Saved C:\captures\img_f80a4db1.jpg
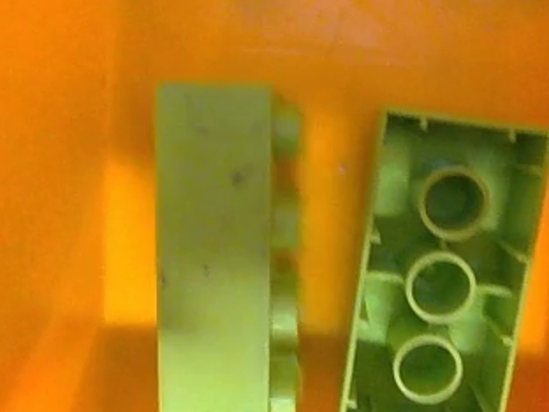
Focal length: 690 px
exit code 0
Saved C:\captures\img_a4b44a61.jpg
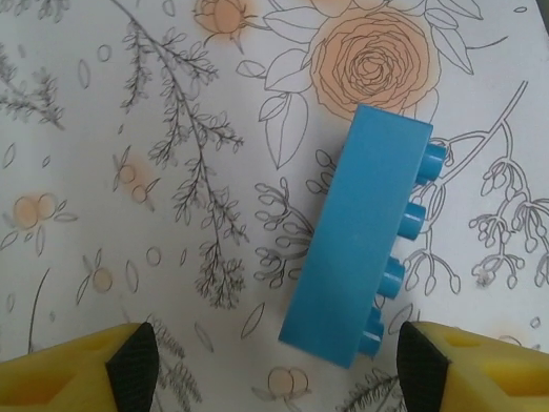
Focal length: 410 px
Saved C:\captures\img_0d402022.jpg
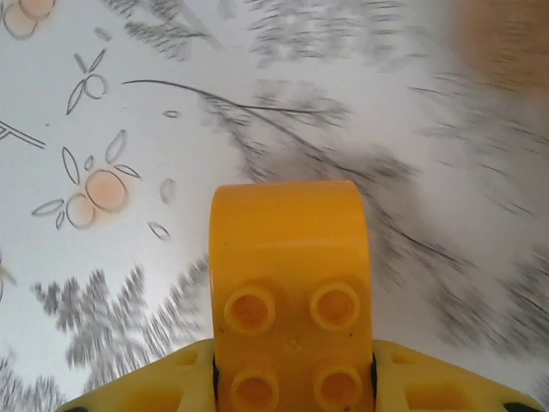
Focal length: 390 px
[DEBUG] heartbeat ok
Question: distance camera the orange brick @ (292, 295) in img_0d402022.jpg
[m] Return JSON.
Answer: {"estimate_m": 0.074}

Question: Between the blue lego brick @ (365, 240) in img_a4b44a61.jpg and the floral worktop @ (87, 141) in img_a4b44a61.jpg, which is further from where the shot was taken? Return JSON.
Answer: {"estimate": "floral worktop"}

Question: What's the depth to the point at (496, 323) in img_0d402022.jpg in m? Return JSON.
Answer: {"estimate_m": 0.112}

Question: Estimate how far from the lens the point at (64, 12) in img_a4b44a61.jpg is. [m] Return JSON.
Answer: {"estimate_m": 0.157}

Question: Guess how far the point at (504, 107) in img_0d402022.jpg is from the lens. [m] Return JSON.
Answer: {"estimate_m": 0.109}

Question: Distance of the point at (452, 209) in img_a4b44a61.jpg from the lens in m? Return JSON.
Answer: {"estimate_m": 0.126}

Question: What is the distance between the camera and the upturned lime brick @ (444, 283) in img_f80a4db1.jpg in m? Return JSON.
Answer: {"estimate_m": 0.125}

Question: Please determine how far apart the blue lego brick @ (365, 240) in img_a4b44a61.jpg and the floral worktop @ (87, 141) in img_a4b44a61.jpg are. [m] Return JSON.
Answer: {"estimate_m": 0.111}

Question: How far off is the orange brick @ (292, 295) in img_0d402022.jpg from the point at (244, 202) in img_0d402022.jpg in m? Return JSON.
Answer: {"estimate_m": 0.021}

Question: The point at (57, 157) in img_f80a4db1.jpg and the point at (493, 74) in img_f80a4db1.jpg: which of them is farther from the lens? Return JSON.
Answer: {"estimate": "point at (493, 74) in img_f80a4db1.jpg"}

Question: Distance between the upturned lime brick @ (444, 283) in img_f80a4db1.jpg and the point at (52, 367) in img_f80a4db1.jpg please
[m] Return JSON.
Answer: {"estimate_m": 0.072}

